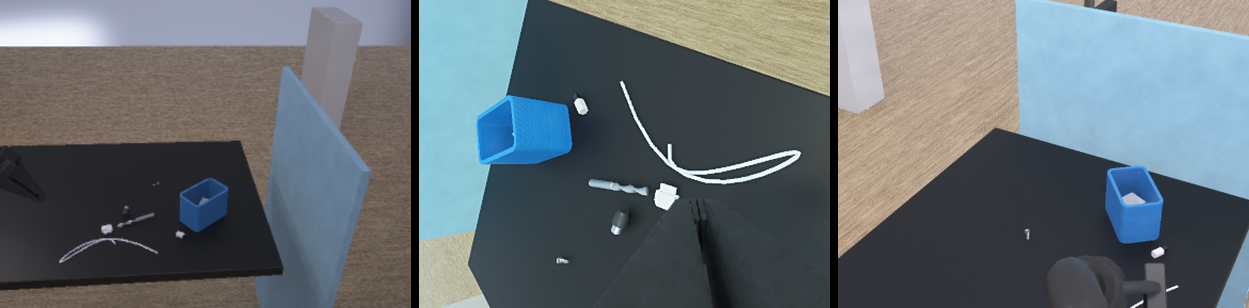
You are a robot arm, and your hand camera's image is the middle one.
- fingertips → the drill bit at (618, 187): 28 cm
- fingertips → the bin at (531, 131): 36 cm
- fingertips → the plug at (665, 196): 22 cm
